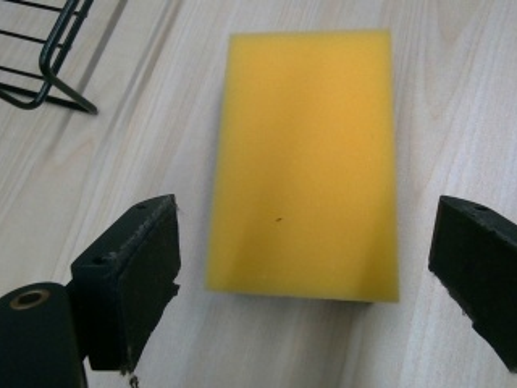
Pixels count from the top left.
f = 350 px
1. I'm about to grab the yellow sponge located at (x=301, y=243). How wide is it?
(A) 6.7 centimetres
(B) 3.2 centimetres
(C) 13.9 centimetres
A
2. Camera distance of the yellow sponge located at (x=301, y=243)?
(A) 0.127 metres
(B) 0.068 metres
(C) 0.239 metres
A
